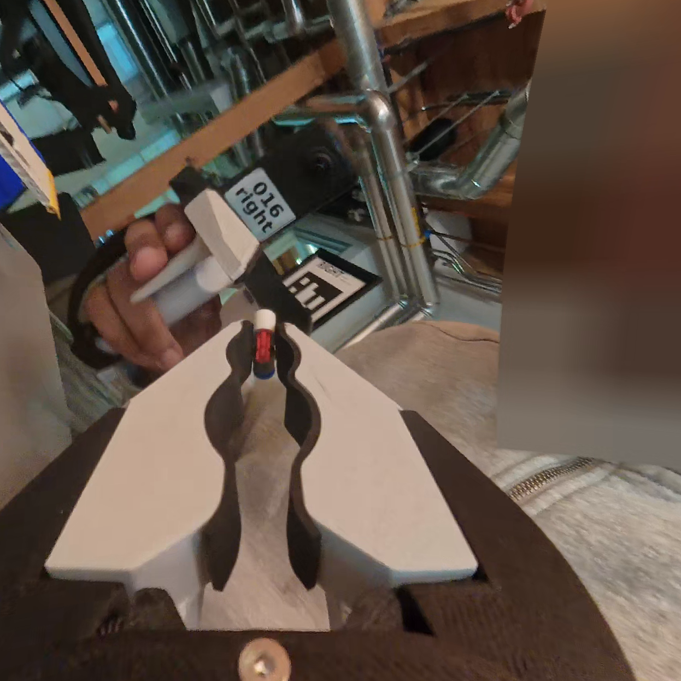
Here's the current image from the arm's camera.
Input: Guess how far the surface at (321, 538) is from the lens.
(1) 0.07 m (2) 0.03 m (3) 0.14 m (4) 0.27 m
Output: 1
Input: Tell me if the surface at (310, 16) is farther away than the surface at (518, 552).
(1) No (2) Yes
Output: 2
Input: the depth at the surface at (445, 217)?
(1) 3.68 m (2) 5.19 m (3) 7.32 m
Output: 1
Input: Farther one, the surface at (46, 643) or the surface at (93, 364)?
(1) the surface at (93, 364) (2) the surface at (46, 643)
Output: 1
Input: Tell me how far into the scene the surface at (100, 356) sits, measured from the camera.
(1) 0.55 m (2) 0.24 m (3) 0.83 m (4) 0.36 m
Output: 2
